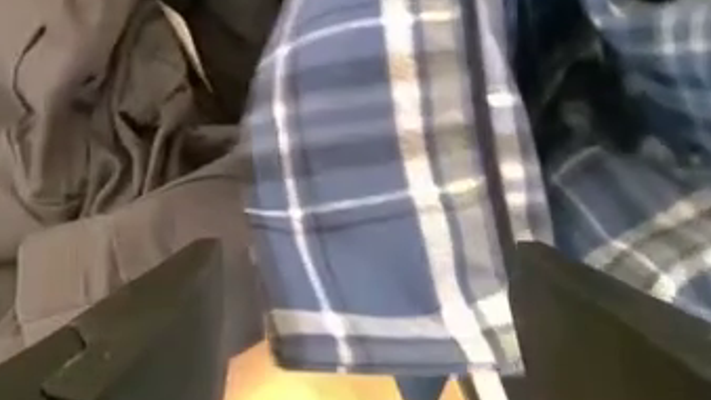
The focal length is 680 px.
Q1. Compute the depth of the plaid shirt seen at (634, 89) in camera coordinates. Roughly is fine.
A1. 170mm

Q2. For alignment with the plaid shirt seen at (634, 89), would you move the gripper left or right?
A2. right

Q3. To get the plaid shirt seen at (634, 89) straight ahead of the gripper, up or down in its camera view?
A3. up

